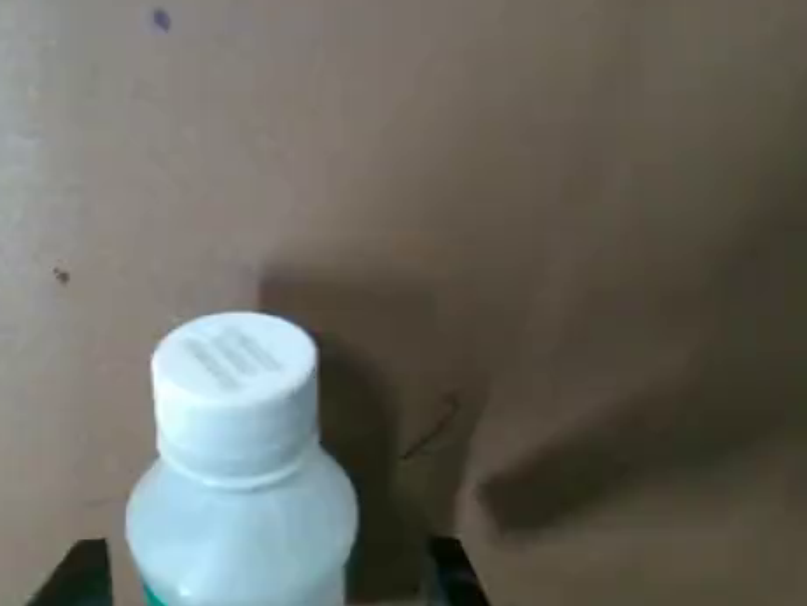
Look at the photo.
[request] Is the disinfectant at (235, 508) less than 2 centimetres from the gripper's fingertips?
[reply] No.
